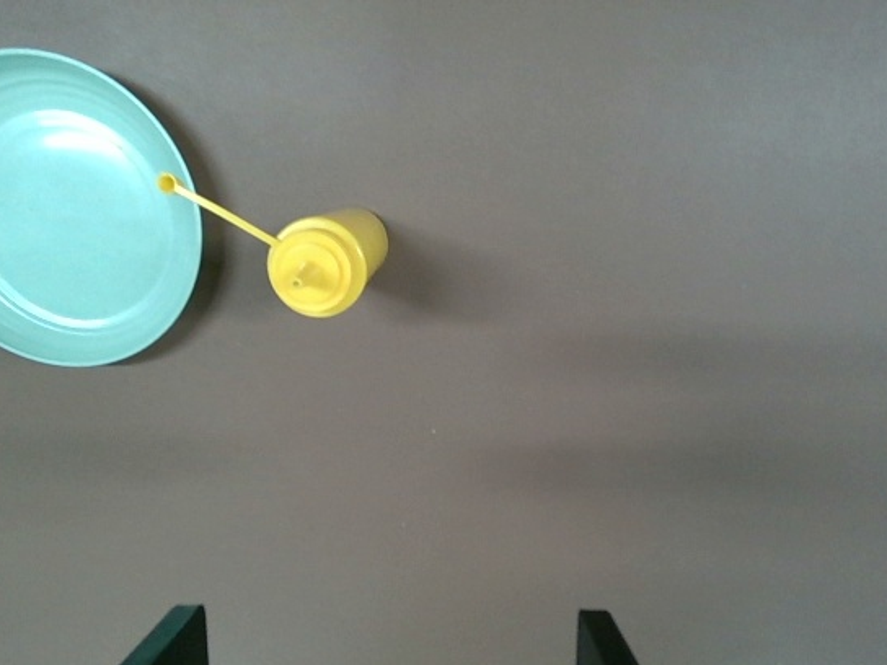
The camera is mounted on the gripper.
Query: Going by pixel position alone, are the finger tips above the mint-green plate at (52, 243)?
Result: No
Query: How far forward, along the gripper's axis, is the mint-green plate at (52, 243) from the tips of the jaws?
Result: 0.288 metres
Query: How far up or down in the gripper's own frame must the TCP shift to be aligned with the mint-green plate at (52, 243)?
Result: 0.132 metres up
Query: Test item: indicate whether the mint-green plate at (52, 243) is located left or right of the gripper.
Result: Left
